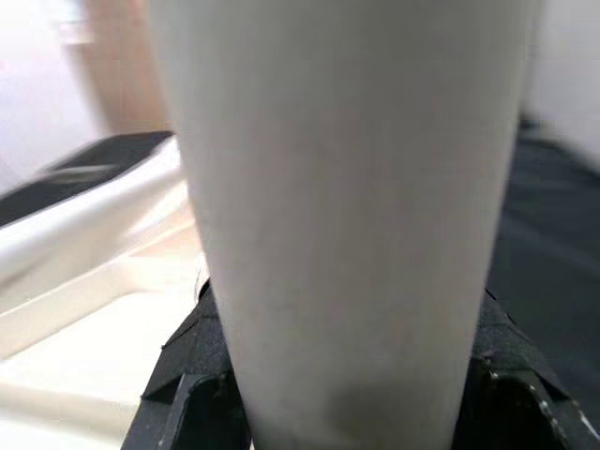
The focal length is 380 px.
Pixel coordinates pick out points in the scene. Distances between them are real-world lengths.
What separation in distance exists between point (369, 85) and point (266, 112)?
0.01 metres

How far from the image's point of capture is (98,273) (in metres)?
0.30

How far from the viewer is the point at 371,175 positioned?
0.142 feet

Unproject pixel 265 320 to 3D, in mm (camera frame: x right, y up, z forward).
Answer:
(-4, -13, 50)

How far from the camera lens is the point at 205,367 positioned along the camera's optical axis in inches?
2.38

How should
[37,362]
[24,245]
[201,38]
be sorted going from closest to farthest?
[201,38], [37,362], [24,245]

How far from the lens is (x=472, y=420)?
0.06 meters

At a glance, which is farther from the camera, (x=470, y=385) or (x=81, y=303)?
(x=81, y=303)

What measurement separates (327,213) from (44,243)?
376 millimetres

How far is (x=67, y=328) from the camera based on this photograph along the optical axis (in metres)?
0.26

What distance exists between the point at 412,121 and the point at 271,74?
0.02m

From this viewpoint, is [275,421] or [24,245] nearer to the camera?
[275,421]

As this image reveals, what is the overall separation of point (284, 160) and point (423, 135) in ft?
0.05

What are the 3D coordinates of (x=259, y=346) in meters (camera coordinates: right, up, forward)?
(-0.005, -0.017, 0.052)

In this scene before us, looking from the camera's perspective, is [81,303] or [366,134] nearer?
[366,134]

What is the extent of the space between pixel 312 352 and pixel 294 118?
0.098ft

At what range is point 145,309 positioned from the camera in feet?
0.85

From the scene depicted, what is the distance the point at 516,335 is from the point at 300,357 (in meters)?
0.04

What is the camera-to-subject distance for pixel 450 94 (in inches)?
1.59

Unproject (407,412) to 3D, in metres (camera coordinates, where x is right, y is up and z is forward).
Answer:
(0.015, -0.026, 0.053)

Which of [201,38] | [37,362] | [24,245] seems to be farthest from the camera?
[24,245]

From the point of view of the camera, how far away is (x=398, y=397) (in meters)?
0.05

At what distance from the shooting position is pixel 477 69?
0.04m
